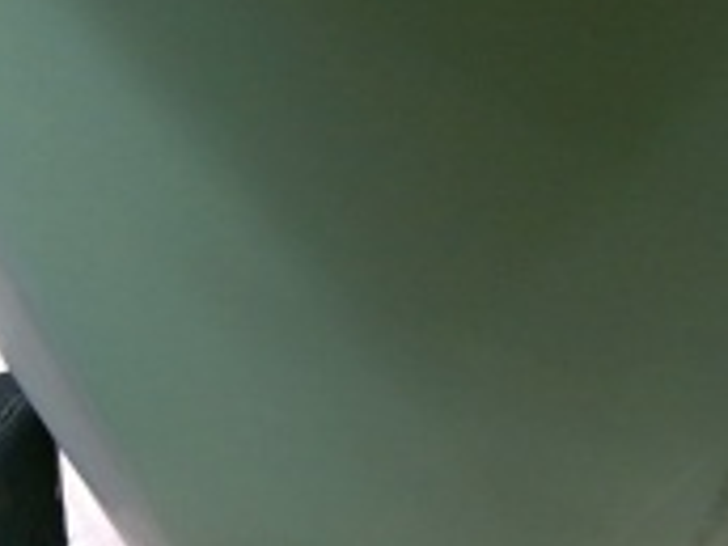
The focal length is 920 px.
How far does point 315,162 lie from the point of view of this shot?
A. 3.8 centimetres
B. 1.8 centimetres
A
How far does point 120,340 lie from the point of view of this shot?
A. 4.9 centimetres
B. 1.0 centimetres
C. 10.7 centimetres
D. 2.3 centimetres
A
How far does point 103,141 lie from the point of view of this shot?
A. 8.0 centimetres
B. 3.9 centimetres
B
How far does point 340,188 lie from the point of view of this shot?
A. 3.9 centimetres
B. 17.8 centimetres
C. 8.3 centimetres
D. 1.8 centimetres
A
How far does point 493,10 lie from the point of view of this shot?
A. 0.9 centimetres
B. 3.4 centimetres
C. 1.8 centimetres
B
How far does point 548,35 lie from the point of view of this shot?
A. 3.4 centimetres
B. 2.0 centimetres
A
